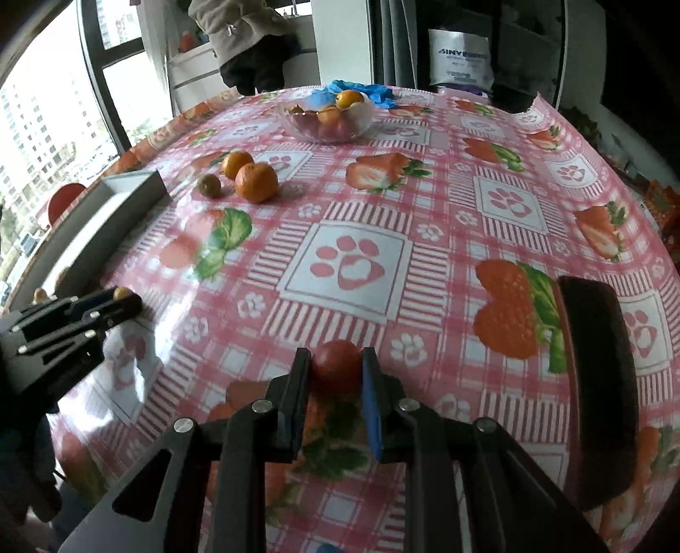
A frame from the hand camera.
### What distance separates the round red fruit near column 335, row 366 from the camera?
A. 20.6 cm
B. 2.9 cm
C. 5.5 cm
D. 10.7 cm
D. 10.7 cm

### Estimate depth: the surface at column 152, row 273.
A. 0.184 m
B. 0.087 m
A. 0.184 m

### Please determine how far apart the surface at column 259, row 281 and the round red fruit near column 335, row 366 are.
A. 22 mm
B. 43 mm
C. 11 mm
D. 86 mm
D. 86 mm

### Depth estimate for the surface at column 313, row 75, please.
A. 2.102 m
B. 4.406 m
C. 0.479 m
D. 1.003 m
D. 1.003 m

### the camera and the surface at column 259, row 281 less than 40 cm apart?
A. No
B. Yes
B. Yes

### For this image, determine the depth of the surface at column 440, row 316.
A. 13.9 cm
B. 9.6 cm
A. 13.9 cm

